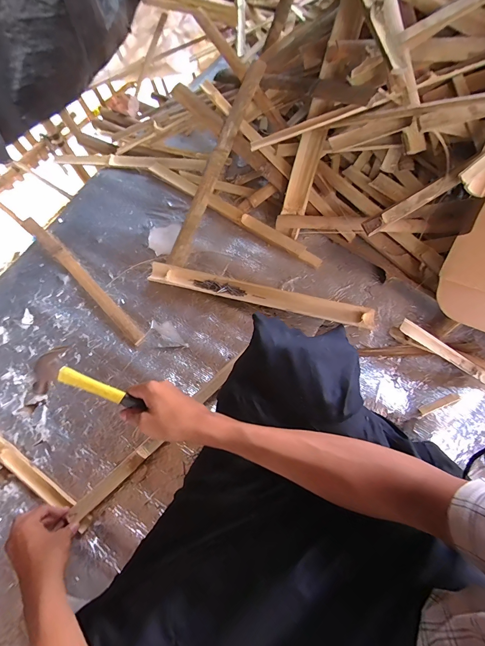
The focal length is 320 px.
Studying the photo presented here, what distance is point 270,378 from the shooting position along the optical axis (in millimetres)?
447

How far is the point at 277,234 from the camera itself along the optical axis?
2.489 ft

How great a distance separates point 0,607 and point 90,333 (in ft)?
1.608

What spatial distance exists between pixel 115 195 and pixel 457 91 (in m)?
0.818

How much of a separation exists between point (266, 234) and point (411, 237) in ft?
1.069

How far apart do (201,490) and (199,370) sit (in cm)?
26.4

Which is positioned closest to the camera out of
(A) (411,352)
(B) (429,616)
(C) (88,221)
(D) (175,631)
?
(B) (429,616)

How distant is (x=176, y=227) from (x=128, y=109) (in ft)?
1.775

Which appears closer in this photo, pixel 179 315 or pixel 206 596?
pixel 206 596

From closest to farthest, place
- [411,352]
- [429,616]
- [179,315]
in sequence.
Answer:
[429,616]
[411,352]
[179,315]

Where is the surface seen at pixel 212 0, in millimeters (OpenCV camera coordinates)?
(-109, -1166, 1144)

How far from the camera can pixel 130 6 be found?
1.232 meters

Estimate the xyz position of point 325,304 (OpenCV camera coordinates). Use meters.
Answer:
(0.179, -0.040, 0.684)

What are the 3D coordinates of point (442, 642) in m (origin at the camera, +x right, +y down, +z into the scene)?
(0.172, 0.275, 0.272)

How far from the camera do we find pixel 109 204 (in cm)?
87.8

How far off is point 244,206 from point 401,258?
396mm

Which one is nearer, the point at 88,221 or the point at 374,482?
the point at 374,482

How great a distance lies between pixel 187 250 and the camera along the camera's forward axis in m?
0.765

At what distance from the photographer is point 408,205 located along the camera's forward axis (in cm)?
62.5

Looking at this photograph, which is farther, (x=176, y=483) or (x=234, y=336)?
(x=234, y=336)

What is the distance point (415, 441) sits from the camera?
538mm

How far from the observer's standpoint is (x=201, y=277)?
0.745 m

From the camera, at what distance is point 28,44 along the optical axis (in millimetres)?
982
